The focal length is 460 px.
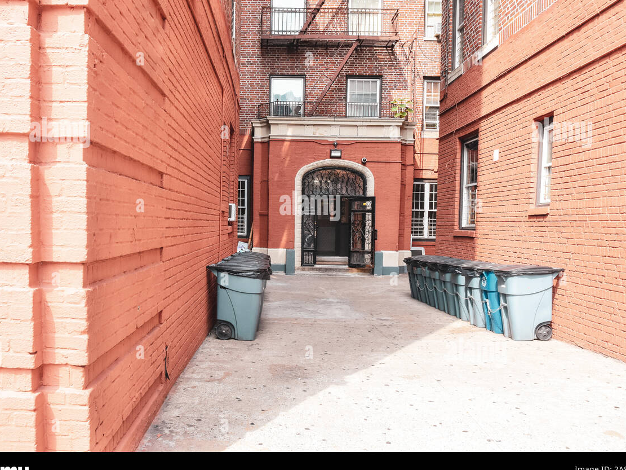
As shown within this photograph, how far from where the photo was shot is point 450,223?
11.3 m

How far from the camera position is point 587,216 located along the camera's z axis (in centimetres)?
643

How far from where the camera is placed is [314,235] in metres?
17.3

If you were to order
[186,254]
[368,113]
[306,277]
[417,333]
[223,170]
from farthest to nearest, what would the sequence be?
[368,113]
[306,277]
[223,170]
[417,333]
[186,254]

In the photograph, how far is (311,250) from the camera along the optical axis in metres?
17.0

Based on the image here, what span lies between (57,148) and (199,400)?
2.70 metres

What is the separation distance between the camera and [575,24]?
6.69 m

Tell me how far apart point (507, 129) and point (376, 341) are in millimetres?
4903

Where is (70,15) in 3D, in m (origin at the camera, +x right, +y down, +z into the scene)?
(-1.26, -1.13, 2.34)

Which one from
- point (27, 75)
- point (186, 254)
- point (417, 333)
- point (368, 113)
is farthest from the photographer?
point (368, 113)

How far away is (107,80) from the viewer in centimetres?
265

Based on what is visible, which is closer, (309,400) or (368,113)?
(309,400)

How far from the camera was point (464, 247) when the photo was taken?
34.3 ft

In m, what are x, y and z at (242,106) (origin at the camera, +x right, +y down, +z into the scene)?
(-2.80, -5.04, 17.92)

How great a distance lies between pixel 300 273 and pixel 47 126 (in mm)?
14187

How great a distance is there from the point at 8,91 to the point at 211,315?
5348 millimetres

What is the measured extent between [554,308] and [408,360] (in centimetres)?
288

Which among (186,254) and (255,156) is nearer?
(186,254)

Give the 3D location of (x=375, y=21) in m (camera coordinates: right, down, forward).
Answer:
(2.44, -8.33, 17.82)

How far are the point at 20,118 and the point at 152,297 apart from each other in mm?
1828

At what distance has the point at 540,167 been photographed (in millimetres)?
7794

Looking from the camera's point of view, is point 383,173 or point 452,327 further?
point 383,173

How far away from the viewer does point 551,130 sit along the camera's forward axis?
750cm
